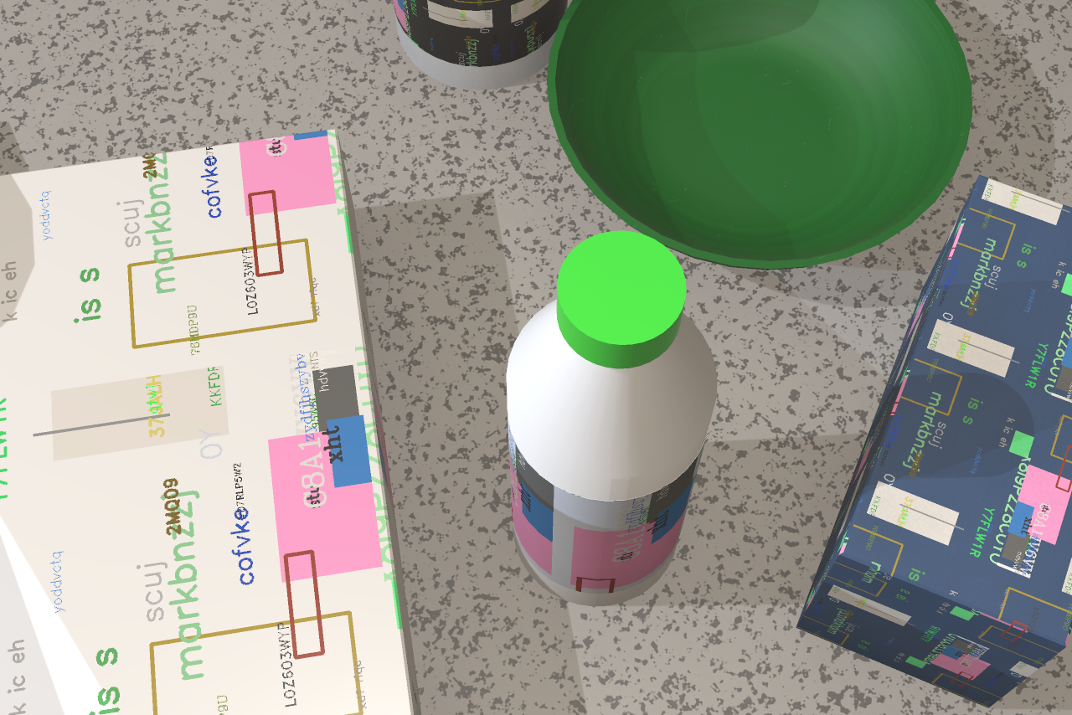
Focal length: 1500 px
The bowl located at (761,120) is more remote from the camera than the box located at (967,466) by 14.0 cm.
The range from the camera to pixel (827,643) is 48.6 cm.
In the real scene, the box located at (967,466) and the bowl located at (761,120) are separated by 18.8 cm, point to point.
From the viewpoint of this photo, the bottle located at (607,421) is 37.1 cm away.
